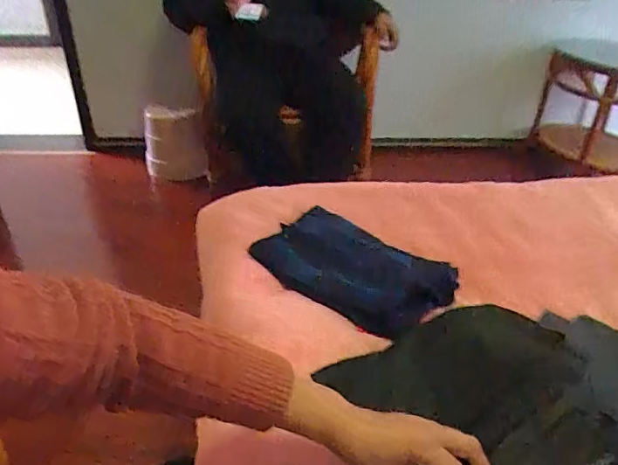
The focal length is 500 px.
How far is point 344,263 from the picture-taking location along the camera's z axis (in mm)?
766

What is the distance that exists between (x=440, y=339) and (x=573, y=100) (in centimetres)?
182.7

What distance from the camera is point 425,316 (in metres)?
0.675

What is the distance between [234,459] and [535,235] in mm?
580

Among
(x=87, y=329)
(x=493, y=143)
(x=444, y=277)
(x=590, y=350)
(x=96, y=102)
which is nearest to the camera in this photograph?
(x=87, y=329)

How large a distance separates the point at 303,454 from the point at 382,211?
573 millimetres

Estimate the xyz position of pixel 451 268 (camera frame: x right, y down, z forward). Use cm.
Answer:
(21.7, 5.5, 76.1)

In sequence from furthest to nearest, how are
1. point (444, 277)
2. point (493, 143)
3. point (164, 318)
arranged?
point (493, 143) > point (444, 277) > point (164, 318)

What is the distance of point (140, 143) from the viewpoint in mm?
2016

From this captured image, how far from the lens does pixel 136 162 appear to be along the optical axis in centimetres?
201.4

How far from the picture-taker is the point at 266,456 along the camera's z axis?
0.476m

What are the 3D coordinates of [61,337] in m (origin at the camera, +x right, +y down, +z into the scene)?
(-0.161, 0.068, 0.326)

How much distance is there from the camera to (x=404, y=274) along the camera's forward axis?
2.440 feet

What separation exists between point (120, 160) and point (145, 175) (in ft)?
0.400

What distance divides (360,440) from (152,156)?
173.9cm

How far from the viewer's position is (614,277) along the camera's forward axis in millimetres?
762

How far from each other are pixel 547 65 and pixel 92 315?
2.396 metres

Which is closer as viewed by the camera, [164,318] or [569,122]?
[164,318]

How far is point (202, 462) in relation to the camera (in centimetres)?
48.0

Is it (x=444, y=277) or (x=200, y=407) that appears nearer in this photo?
(x=200, y=407)

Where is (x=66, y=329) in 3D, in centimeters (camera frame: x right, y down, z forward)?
(-15.9, 6.4, 32.9)

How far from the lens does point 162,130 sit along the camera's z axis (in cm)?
187.2

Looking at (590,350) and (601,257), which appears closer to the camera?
(590,350)
